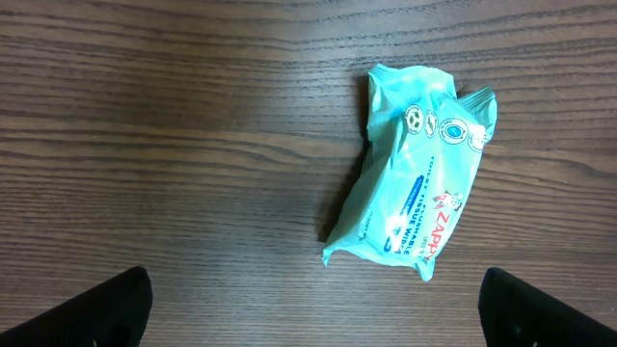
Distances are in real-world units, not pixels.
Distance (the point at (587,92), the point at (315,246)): 7.9 inches
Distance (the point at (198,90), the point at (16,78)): 3.7 inches
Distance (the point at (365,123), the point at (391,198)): 1.9 inches
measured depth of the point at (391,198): 6.7 inches
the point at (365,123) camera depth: 7.5 inches
